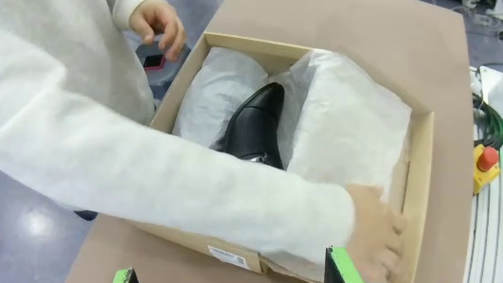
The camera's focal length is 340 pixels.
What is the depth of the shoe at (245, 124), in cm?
52.0
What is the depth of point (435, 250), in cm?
44.4
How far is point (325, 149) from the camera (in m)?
0.444
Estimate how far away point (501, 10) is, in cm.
174.2
